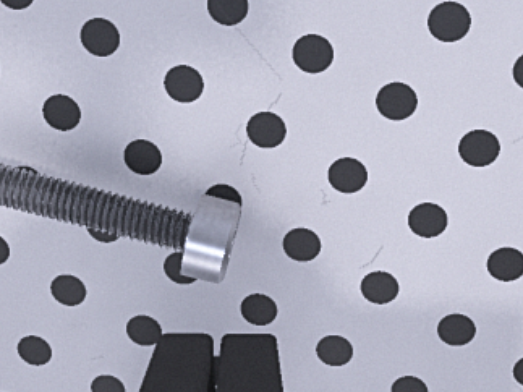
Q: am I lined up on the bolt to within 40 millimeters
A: Yes
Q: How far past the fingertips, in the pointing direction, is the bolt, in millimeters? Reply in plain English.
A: 41 millimeters from the fingertips.
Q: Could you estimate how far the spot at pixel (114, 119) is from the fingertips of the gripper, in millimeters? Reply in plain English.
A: That's about 60 millimeters.
